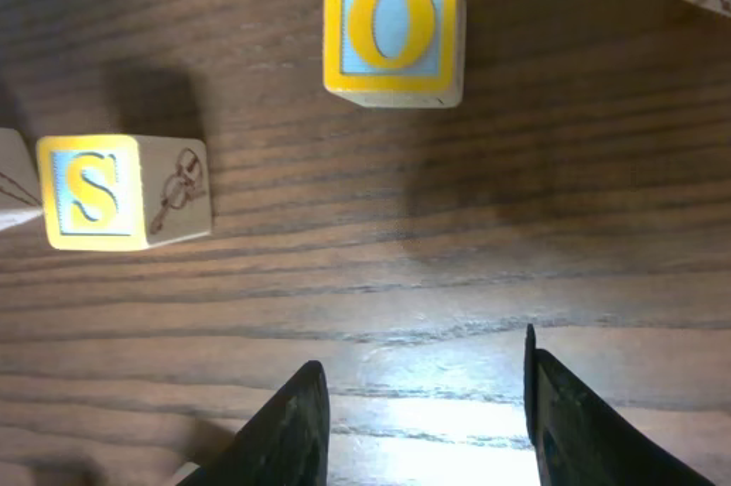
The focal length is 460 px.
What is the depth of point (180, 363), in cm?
15.7
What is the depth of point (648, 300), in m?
0.128
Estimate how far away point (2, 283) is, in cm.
16.5
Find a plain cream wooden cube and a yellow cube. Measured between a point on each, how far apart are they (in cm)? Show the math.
Plain cream wooden cube: pixel (4, 197), depth: about 14.4 cm
Yellow cube: pixel (125, 182), depth: about 11.7 cm
Difference across the image: about 5.6 cm
Depth difference = 14.4 - 11.7 = 2.7 cm
Straight-line distance = sqrt(difference across the image^2 + depth difference^2) = sqrt(5.6^2 + 2.7^2) = 6.2 cm
